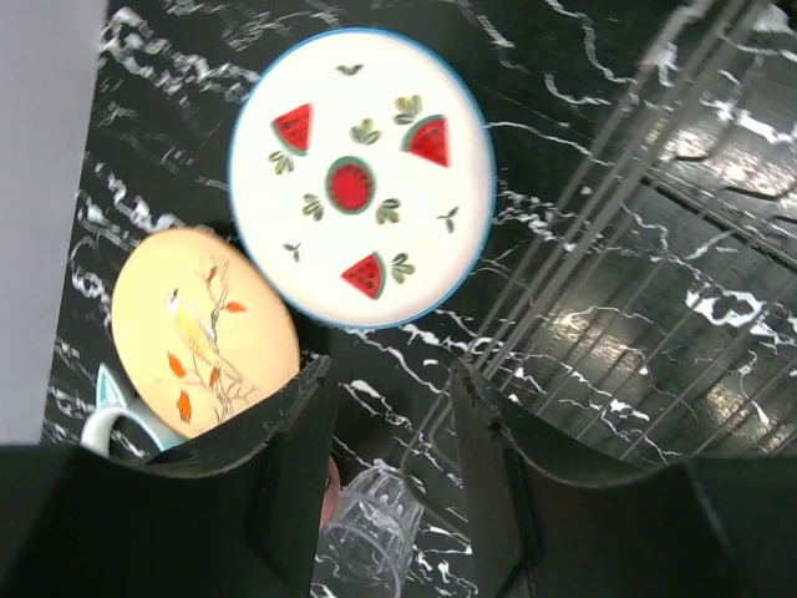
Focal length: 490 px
> Are the fingertips left or right of the dish rack seen at x=660, y=360 from this viewpoint?
Left
> Measured against the dish rack seen at x=660, y=360, does the white watermelon-print plate seen at x=364, y=162 sit left or right in the frame?
Left
> As seen in the frame, should the white watermelon-print plate seen at x=364, y=162 be carried up or down to reach the dish rack seen at x=660, y=360?
Down
